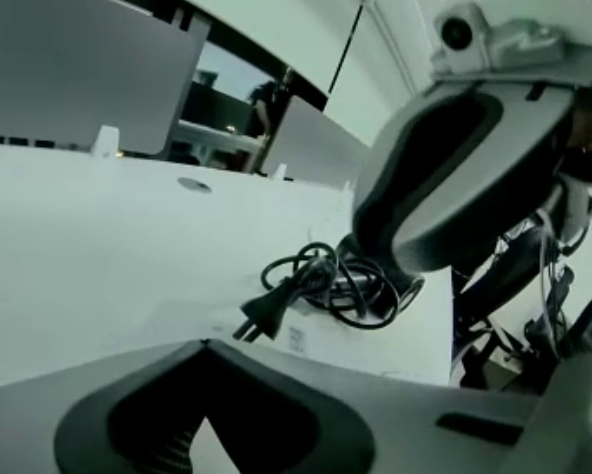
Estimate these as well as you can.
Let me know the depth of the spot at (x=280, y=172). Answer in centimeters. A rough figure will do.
81
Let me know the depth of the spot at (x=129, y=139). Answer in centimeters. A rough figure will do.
37
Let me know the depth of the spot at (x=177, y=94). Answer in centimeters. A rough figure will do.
40
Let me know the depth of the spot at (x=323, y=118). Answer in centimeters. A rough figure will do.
85
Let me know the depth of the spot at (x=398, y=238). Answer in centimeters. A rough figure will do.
10
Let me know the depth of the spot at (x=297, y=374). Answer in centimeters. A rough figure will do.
9
